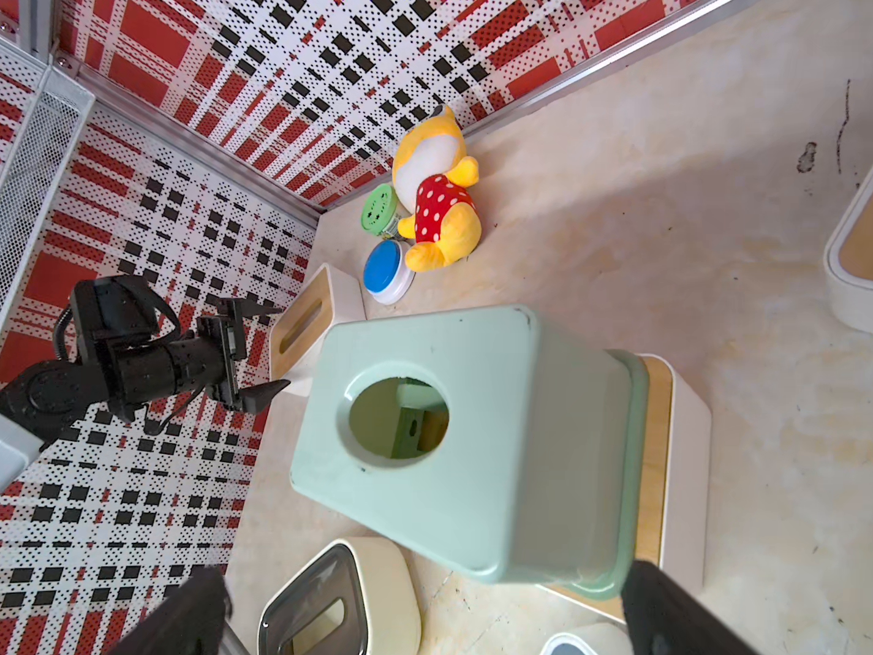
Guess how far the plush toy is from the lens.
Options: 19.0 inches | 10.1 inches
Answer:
19.0 inches
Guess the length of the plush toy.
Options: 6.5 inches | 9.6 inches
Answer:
6.5 inches
